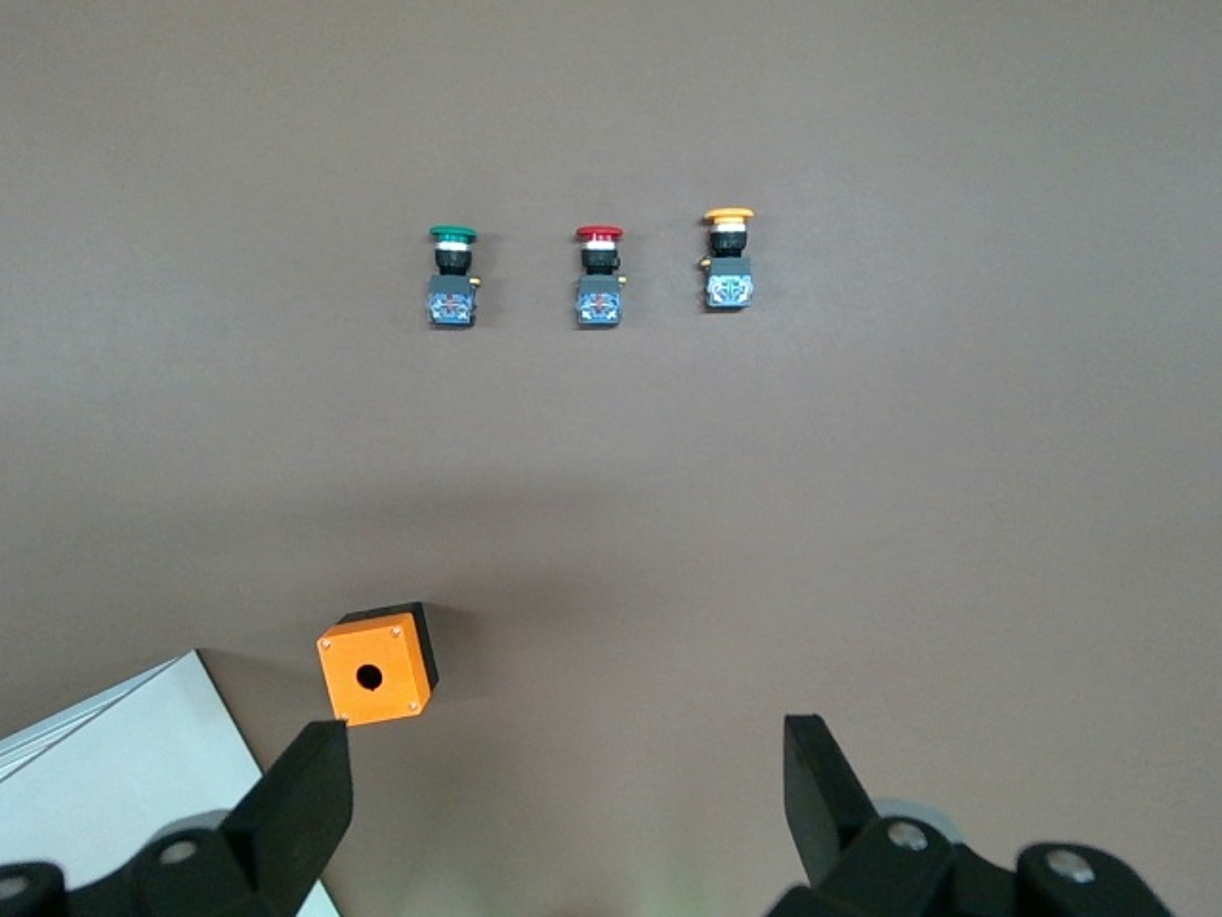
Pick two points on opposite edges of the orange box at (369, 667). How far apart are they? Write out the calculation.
Real size ≈ 8.7 cm
Edge pixels: (325, 676), (432, 655)
Size in pixels = √((432 - 325)² + (676 - 655)²) = 109 px
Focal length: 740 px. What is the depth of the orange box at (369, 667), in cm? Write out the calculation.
Distance from the camera = focal length · real size / size in pixels = 740 · 8.7 / 109 = 59.1 cm
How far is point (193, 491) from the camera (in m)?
0.646
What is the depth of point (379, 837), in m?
0.688
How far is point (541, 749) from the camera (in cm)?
67.6
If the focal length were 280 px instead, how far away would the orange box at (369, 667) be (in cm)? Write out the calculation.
Distance from the camera = focal length · real size / size in pixels = 280 · 8.7 / 109 = 22.3 cm
